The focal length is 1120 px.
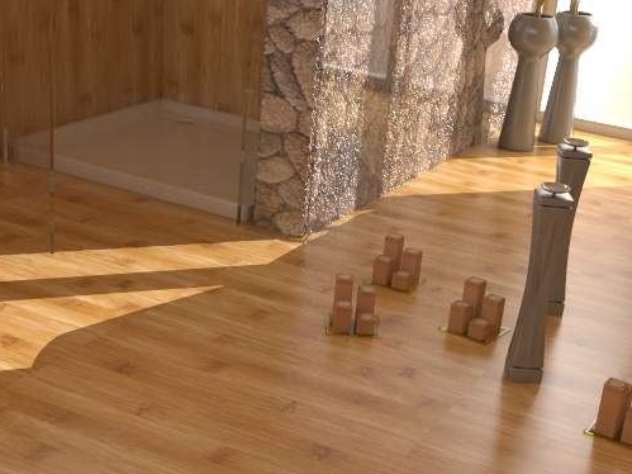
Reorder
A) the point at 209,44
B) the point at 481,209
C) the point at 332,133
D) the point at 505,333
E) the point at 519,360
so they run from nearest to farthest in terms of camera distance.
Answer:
the point at 519,360
the point at 505,333
the point at 332,133
the point at 481,209
the point at 209,44

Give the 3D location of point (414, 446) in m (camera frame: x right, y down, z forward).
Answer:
(0.21, 0.44, 2.33)

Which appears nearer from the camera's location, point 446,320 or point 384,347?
point 384,347

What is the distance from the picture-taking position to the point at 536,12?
445cm

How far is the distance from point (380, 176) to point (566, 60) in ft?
4.38

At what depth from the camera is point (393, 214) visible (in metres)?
3.73

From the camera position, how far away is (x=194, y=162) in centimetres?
403

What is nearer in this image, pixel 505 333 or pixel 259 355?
pixel 259 355

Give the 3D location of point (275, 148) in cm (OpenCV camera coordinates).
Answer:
(-12, -26, 336)

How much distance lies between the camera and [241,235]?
343 cm

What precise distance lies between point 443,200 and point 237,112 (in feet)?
3.57

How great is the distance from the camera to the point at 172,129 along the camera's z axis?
14.5 ft

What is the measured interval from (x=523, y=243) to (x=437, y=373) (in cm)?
103

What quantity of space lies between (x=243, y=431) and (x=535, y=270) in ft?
2.52

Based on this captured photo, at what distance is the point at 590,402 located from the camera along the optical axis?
2586mm

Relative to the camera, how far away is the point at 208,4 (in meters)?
4.52

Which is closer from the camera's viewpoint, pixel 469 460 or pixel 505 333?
pixel 469 460

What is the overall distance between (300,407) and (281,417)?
65mm

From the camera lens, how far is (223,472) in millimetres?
2179

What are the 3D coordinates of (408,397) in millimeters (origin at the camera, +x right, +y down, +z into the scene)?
(210, 364, 2533)

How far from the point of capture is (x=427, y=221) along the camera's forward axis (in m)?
3.70

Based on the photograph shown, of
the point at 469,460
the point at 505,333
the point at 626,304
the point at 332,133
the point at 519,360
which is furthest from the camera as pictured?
the point at 332,133

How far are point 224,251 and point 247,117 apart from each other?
41 cm
